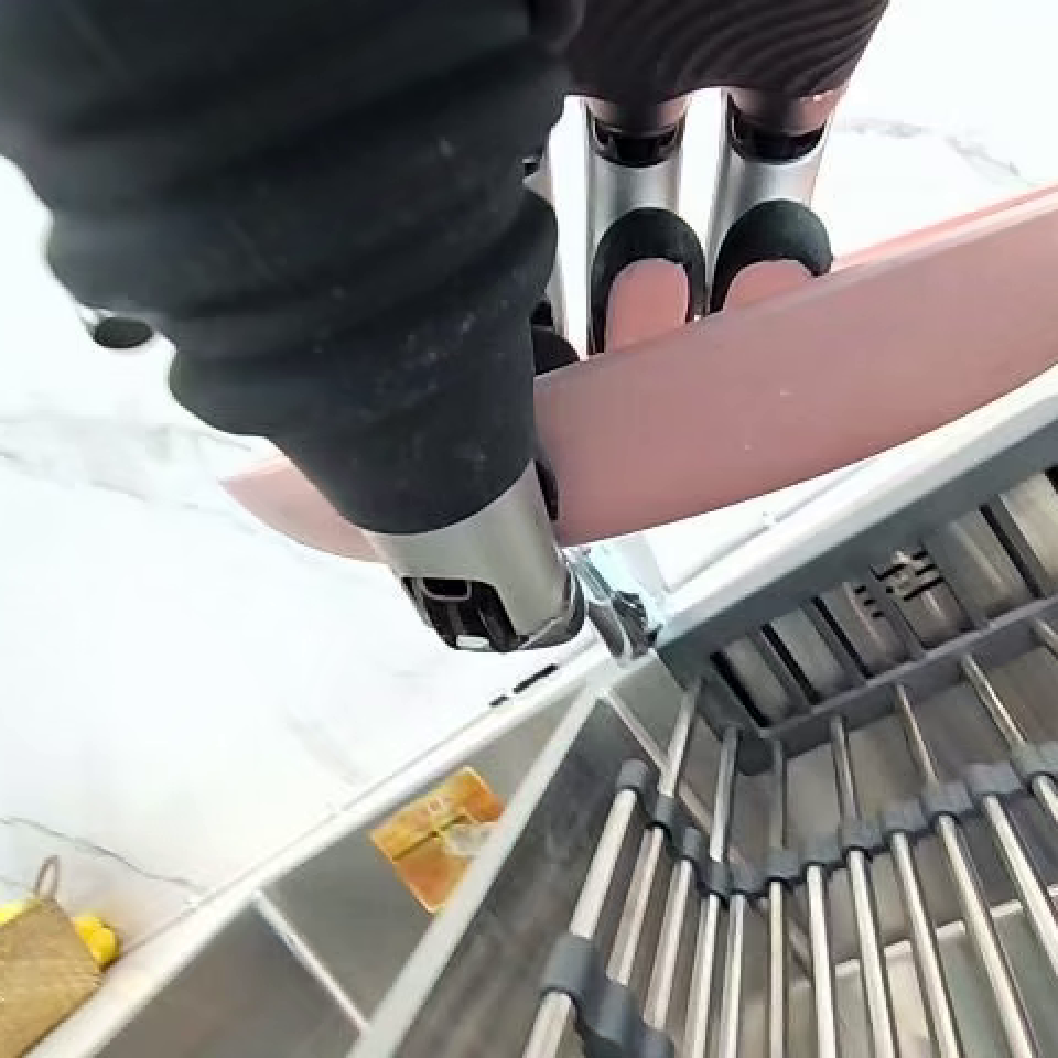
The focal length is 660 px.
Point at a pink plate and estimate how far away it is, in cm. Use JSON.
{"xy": [856, 375], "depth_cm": 8.5}
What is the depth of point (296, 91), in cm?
4.8
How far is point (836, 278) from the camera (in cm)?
8.3
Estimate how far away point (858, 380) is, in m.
0.09
